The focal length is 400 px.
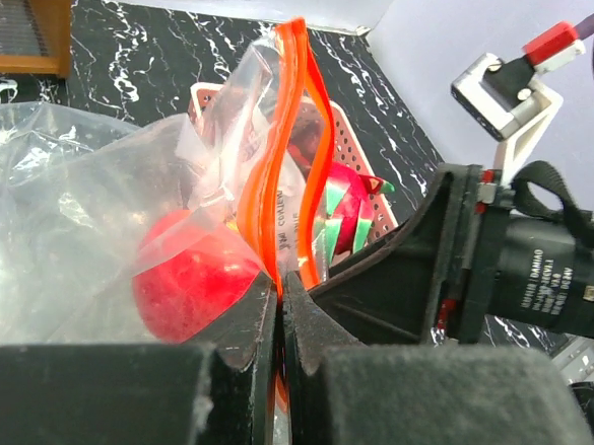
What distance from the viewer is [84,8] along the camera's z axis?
0.538 m

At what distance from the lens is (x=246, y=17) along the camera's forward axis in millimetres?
711

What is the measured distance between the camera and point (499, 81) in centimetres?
19.9

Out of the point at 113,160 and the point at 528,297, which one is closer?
the point at 528,297

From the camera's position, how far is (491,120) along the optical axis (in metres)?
0.200

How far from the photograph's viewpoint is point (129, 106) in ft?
1.586

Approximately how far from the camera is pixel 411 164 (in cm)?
69.9

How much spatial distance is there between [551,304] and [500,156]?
2.96 inches

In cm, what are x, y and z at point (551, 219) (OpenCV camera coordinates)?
(12.9, -0.2, 20.4)

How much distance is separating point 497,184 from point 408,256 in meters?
0.051

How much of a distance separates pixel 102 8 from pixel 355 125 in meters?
0.422

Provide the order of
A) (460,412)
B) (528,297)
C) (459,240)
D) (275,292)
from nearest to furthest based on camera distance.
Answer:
(460,412) → (275,292) → (459,240) → (528,297)

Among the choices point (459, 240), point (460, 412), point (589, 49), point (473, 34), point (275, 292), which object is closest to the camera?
point (460, 412)

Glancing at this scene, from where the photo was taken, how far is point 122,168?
14.43 inches

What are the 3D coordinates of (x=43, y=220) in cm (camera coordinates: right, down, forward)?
(-22.6, -0.2, 34.5)

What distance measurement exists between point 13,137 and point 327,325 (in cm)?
41.3

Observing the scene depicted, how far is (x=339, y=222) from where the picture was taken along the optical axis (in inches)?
16.73

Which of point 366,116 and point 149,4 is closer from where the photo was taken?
point 149,4

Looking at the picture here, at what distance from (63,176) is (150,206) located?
0.288 ft

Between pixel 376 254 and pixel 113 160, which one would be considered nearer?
pixel 376 254

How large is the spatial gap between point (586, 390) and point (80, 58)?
2.314 ft

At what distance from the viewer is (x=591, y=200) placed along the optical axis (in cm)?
62.4

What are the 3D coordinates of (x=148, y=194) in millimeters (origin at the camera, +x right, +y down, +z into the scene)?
(-136, -26, 360)
